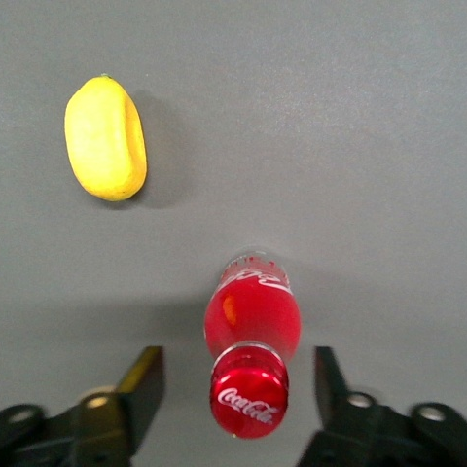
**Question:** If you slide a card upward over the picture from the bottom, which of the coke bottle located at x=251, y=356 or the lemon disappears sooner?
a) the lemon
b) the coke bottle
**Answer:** b) the coke bottle

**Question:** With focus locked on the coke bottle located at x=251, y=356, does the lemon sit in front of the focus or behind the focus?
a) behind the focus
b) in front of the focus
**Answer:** a) behind the focus

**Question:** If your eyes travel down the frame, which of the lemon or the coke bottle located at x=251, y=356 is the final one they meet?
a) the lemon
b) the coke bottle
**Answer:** b) the coke bottle

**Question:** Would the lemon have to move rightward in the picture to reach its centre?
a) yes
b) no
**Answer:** a) yes

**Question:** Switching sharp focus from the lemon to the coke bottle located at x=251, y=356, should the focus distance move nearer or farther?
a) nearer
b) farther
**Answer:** a) nearer

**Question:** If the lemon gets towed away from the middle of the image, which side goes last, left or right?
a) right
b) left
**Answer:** a) right

